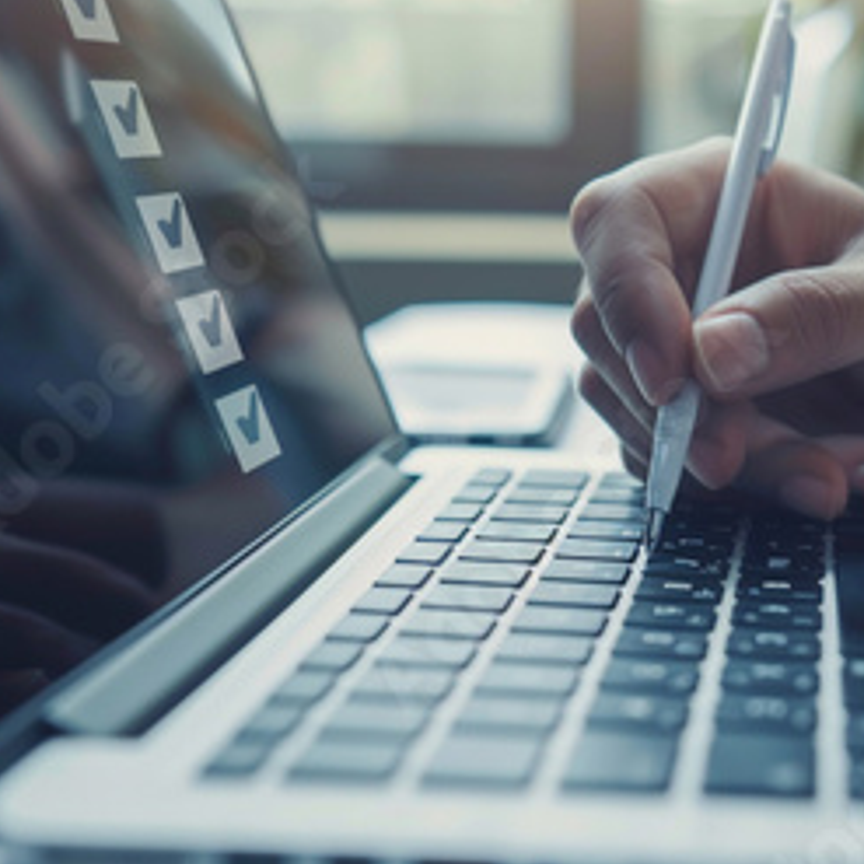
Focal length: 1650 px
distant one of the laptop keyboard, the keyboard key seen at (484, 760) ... the laptop keyboard
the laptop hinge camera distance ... 287 millimeters
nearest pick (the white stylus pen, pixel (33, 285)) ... pixel (33, 285)
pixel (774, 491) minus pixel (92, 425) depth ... 91 millimeters
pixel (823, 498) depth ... 359 millimeters
